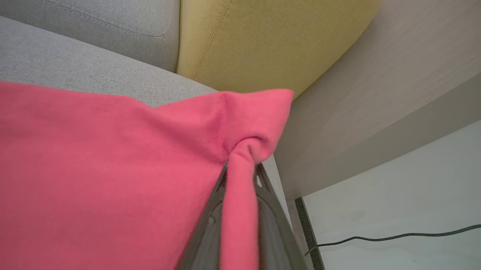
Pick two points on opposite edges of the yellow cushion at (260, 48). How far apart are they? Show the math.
True size ≈ 36.7 cm
Edges: (179, 48), (348, 48)
Size in pixels = 348 − 179 = 169 px
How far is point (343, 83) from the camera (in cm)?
41.0
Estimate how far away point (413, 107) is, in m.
0.311
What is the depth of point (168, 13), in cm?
44.2
